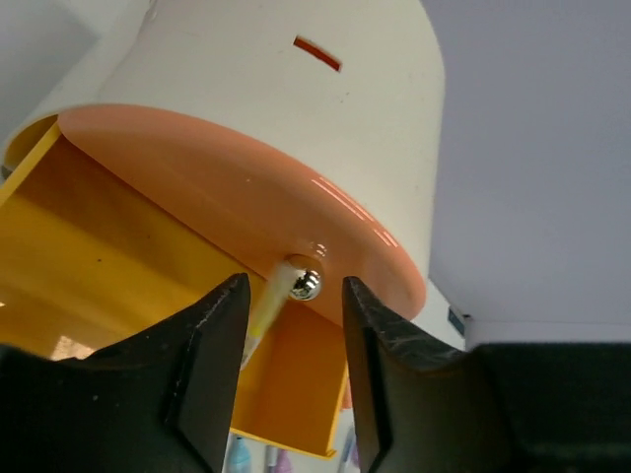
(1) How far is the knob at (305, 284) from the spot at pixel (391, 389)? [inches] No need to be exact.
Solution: 4
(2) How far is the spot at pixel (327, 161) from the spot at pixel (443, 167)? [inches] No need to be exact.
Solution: 19
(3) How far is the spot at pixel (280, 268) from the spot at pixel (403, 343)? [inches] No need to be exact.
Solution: 4
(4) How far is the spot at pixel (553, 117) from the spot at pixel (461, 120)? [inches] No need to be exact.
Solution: 4
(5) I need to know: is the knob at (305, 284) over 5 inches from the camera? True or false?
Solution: True.
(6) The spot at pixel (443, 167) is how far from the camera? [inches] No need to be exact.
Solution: 23
